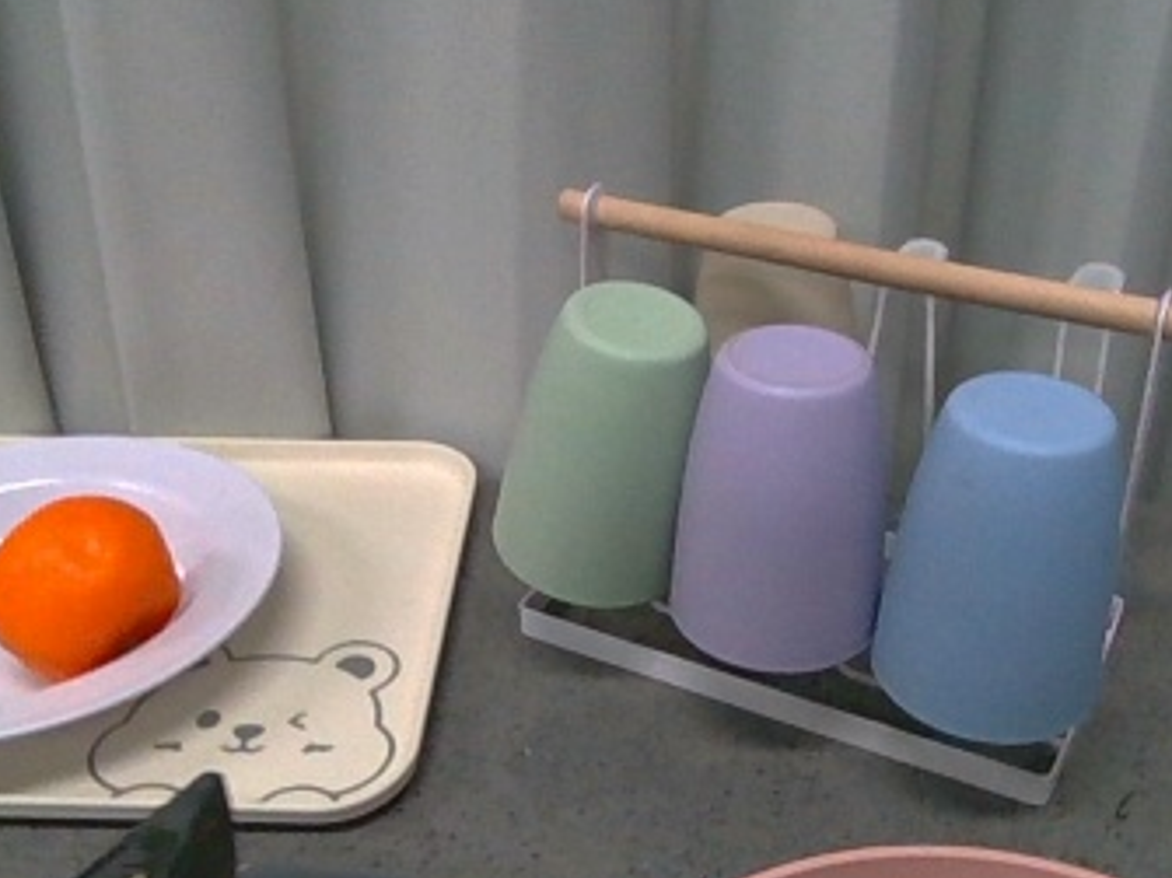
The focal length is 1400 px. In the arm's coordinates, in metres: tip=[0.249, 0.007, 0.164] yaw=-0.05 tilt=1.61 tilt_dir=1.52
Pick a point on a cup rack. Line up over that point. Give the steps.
Cup rack: pixel (844, 708)
Spot straight below the gripper: below the picture
Offset right in the picture ≈ 0.076 m
Offset up in the picture ≈ 0.359 m
Picture right, in the arm's axes = (cos(yaw), sin(yaw)) = (cos(-0.05), sin(-0.05)) = (0.999, -0.050)
Picture up, in the arm's axes = (-sin(yaw), cos(yaw)) = (0.050, 0.999)
Move = offset right · picture right + offset up · picture up = 0.076 · (0.999, -0.050) + 0.359 · (0.050, 0.999) = (0.094, 0.355) m
Target = tip + move = (0.249, 0.007) + (0.094, 0.355) = (0.343, 0.362) m
Distance to move = √(0.094² + 0.355²) = 0.367 m
Lined up to begin with (within 0.02 m)? 0.367 ≥ 0.02, so no
